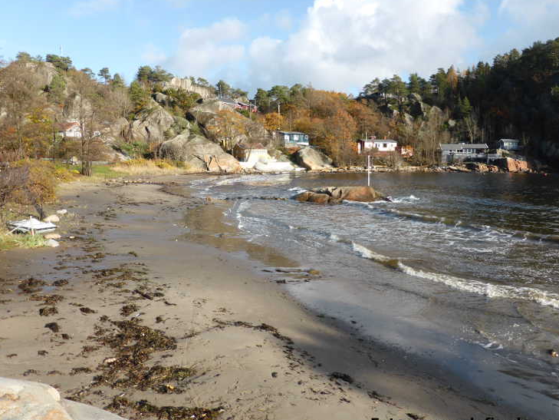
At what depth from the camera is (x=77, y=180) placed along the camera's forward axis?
1445 inches

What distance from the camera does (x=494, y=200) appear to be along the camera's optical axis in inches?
1242

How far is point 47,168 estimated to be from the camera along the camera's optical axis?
75.2 ft

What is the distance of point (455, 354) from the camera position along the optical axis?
21.7 ft

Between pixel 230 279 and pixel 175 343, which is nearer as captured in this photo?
pixel 175 343

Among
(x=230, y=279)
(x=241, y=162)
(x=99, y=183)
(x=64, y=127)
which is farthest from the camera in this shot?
(x=241, y=162)

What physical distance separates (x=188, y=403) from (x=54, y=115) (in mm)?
58925

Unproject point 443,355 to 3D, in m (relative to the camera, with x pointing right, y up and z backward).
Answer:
(2.86, -2.54, -6.56)

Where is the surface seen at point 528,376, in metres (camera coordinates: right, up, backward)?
(3.89, -2.60, -5.89)

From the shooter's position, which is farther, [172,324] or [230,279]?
[230,279]

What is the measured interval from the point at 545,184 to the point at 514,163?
35182 mm

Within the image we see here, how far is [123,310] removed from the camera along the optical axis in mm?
7384

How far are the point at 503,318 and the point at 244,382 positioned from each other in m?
6.17

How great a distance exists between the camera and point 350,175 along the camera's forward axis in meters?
65.5

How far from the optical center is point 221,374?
5.25m

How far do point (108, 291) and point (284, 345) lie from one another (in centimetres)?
447

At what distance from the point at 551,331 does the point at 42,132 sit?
157 ft

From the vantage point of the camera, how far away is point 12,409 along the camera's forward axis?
303 cm

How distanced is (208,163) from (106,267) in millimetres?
60160

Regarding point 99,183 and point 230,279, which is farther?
point 99,183

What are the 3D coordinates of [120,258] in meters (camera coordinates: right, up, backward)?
(-5.01, -1.52, -11.74)

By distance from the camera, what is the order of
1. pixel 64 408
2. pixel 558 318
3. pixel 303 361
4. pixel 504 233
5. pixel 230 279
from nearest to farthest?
pixel 64 408, pixel 303 361, pixel 558 318, pixel 230 279, pixel 504 233

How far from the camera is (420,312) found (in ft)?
28.1
